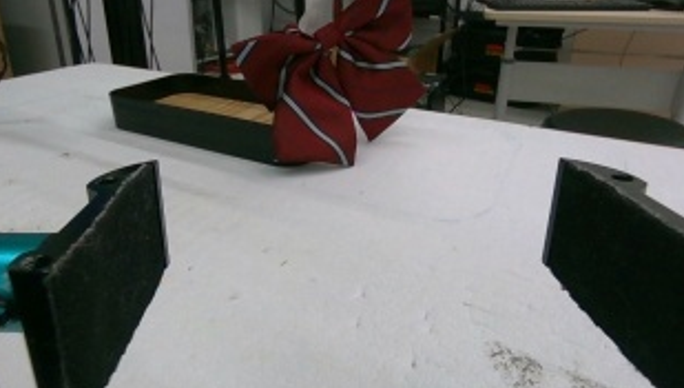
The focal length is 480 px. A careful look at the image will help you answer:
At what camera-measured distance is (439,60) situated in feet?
8.990

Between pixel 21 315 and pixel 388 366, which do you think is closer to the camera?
pixel 21 315

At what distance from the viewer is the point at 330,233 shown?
25.8cm

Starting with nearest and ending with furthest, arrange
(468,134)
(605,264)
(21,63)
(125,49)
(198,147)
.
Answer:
(605,264), (198,147), (468,134), (125,49), (21,63)

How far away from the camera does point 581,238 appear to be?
0.097m

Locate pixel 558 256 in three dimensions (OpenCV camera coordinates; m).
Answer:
(0.045, 0.013, 0.105)

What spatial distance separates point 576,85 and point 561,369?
5.933ft

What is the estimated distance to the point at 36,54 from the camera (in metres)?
2.079

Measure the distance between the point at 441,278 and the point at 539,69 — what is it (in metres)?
1.731

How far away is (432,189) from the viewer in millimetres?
309

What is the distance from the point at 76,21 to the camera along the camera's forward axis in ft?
4.257

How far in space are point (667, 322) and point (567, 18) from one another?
1.397m

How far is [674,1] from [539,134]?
4.400 feet

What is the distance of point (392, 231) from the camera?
0.864 feet

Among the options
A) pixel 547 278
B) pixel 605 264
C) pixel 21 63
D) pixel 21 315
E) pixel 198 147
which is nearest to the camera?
pixel 21 315

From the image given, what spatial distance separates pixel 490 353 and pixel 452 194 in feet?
0.439

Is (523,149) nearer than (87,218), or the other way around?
(87,218)

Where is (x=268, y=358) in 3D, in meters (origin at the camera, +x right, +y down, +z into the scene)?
(-0.027, 0.060, 0.179)

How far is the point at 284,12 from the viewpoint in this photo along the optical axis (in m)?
3.411

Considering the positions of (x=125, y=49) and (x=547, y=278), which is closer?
(x=547, y=278)

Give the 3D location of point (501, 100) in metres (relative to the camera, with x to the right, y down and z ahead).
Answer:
(0.587, -0.347, 1.816)

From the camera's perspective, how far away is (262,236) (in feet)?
0.834

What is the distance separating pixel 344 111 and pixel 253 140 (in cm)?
6.7
